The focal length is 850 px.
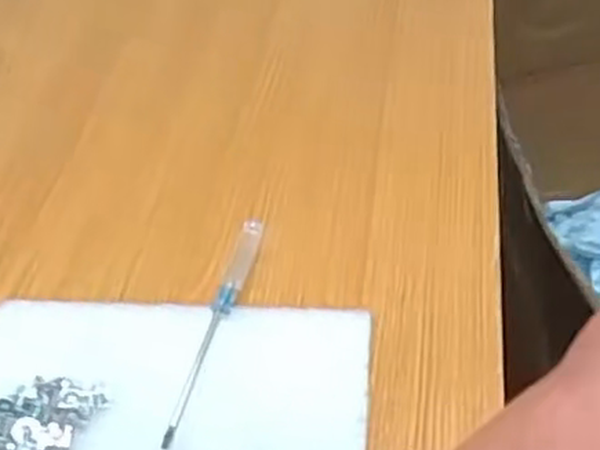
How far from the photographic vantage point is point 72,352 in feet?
1.283

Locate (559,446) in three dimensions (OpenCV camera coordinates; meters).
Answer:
(0.068, 0.058, 0.217)

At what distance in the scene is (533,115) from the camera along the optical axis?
1.306m

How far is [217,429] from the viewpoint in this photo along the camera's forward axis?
359 mm

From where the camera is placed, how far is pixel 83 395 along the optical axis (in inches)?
14.77

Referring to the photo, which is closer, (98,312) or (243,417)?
(243,417)

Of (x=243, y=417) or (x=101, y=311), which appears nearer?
(x=243, y=417)

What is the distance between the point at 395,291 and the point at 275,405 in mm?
81

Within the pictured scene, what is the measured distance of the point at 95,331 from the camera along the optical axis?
398mm

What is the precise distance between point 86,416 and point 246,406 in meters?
0.067

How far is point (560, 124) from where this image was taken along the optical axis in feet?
4.332

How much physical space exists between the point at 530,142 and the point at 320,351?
1.040m

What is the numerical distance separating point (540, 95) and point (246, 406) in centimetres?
102.7

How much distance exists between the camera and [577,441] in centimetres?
21.9

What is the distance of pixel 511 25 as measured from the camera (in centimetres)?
115.4

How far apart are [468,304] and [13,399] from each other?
206 millimetres

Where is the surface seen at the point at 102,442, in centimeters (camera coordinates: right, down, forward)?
(-8.0, 9.0, 35.9)

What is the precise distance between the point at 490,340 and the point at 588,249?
2.834ft

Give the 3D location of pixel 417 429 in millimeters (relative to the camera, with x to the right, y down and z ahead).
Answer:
(50, 86, 354)

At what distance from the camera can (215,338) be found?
38.8 centimetres
